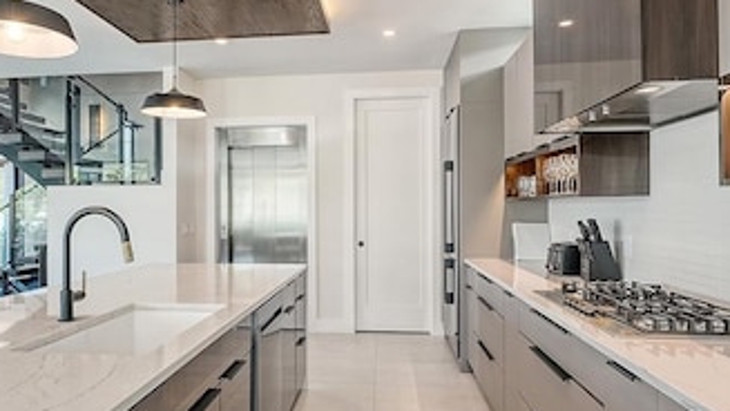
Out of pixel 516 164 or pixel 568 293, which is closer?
pixel 568 293

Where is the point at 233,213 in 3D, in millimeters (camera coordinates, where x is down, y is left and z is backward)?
(88, 1451, -5637)

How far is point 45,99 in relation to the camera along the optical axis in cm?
602

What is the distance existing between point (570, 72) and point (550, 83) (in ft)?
0.85

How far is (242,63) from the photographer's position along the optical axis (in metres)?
5.01

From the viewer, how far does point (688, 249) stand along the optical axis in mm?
2300

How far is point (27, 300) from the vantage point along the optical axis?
78.3 inches

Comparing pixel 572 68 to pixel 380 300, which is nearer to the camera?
pixel 572 68

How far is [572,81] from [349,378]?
263 cm

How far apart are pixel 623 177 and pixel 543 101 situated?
527 millimetres

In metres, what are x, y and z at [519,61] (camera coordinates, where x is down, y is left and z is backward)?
(-0.93, -0.97, -3.59)

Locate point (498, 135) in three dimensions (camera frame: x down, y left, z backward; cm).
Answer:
(-54, -101, -428)

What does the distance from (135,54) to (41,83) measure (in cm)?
219

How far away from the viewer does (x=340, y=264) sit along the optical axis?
5.47m

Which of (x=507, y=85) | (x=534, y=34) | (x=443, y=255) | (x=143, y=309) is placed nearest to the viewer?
(x=143, y=309)

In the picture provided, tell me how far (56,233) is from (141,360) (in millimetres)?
4762

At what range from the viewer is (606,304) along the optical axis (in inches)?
78.4

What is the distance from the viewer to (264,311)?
2.40m

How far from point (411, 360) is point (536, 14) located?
9.35 feet

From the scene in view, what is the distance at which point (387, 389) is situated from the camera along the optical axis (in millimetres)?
3733

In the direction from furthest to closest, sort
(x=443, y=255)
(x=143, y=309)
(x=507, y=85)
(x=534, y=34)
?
(x=443, y=255)
(x=507, y=85)
(x=534, y=34)
(x=143, y=309)

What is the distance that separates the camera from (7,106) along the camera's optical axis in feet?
19.6

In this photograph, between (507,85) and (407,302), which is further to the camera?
(407,302)
